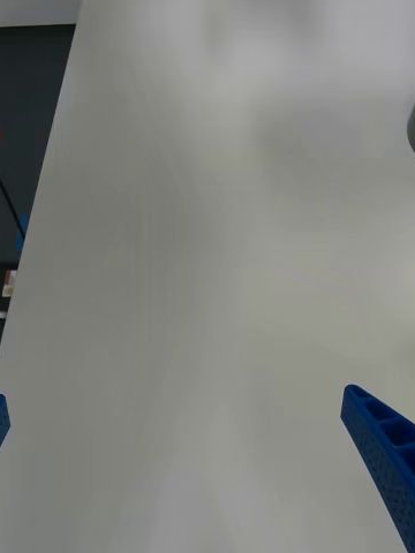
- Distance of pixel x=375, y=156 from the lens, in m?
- 0.516m
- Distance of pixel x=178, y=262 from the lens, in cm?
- 43.3cm
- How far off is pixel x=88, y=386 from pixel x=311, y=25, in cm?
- 56.7cm
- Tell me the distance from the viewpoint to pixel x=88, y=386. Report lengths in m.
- 0.367m
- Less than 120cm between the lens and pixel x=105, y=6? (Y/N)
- Y
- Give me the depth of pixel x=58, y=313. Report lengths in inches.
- 15.5in
